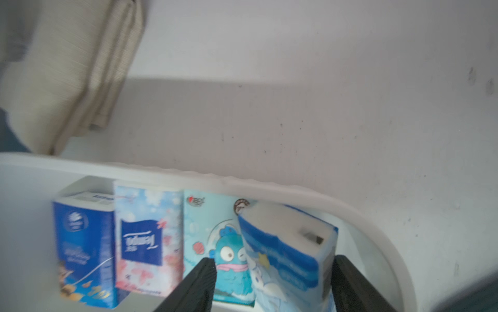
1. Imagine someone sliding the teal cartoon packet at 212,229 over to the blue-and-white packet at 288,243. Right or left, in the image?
right
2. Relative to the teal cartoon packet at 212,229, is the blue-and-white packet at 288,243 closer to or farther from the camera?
closer
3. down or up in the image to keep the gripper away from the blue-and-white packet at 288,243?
down
